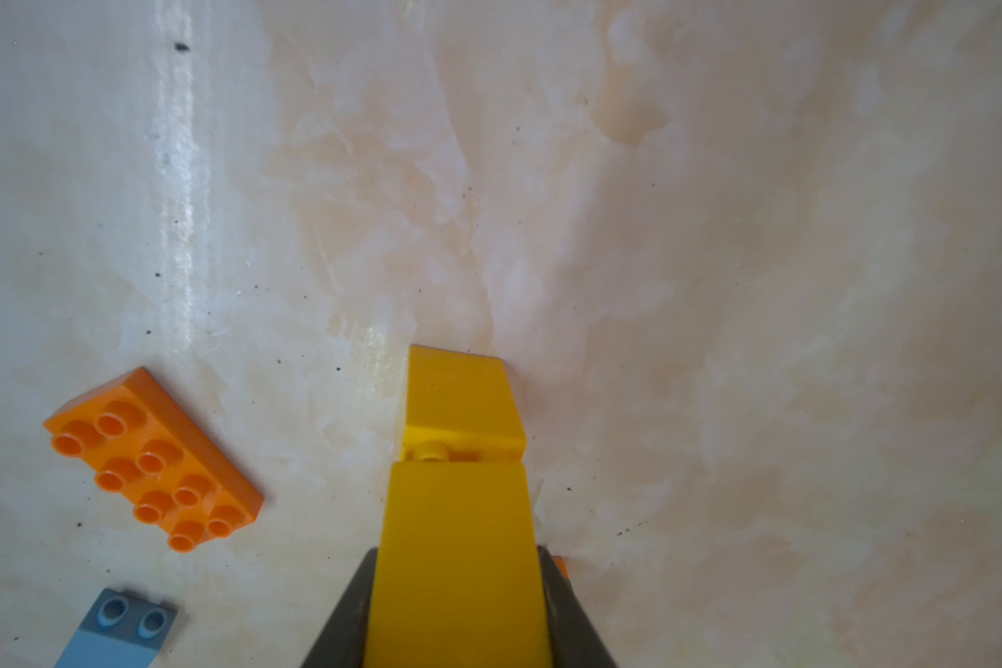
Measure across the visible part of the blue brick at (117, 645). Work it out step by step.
Physical span ≈ 3.3 cm
Edge pixels: (81, 623), (149, 664)
Apparent span = √((149 - 81)² + (664 - 623)²) = 79 px
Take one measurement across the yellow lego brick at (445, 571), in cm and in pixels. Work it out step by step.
Physical span ≈ 3.0 cm
Edge pixels: (375, 570), (540, 573)
Apparent span = √((540 - 375)² + (573 - 570)²) = 165 px
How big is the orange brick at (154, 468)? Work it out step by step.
Physical span ≈ 6.1 cm
Edge pixels: (85, 394), (217, 537)
Apparent span = √((217 - 85)² + (537 - 394)²) = 195 px
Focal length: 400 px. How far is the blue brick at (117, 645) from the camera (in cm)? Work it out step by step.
Depth = focal length × physical span / apparent span = 400 × 3.3 / 79 = 16.7 cm
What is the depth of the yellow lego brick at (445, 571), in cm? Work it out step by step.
Depth = focal length × physical span / apparent span = 400 × 3.0 / 165 = 7.3 cm
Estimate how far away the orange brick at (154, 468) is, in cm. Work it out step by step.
Depth = focal length × physical span / apparent span = 400 × 6.1 / 195 = 12.5 cm
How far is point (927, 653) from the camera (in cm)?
28.1
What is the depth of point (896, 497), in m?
0.194
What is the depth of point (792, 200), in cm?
12.1
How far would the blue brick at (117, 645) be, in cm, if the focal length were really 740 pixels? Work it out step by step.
Depth = focal length × physical span / apparent span = 740 × 3.3 / 79 = 30.9 cm
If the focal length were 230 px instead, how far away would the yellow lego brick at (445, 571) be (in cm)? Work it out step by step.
Depth = focal length × physical span / apparent span = 230 × 3.0 / 165 = 4.2 cm
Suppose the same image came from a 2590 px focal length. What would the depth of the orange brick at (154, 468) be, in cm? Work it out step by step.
Depth = focal length × physical span / apparent span = 2590 × 6.1 / 195 = 81.0 cm
